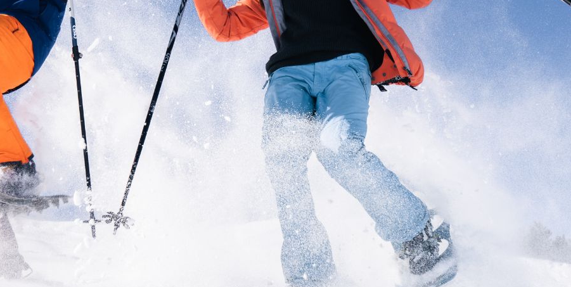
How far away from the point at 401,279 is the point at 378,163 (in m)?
0.53

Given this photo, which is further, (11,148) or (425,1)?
(425,1)

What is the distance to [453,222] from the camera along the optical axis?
3.72 metres

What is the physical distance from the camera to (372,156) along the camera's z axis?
9.64 feet

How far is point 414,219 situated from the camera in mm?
2979

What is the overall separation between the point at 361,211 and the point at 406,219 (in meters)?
1.77

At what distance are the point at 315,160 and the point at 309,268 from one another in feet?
6.95

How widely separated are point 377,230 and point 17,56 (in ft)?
6.04

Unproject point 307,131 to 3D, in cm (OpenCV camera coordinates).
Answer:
(10, -6, 316)

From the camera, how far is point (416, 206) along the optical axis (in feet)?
9.80

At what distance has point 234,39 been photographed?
12.1 feet

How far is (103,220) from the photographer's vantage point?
324 centimetres

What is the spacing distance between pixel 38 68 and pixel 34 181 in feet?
2.15

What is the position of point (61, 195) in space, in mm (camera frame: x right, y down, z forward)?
(-972, 230, 2797)

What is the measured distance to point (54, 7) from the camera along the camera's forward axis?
3.23 meters

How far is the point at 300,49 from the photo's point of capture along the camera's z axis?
325 centimetres

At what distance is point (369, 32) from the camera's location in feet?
10.9

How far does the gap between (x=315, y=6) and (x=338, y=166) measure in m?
0.87

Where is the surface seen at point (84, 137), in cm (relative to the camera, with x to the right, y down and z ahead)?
(-101, -3, 323)
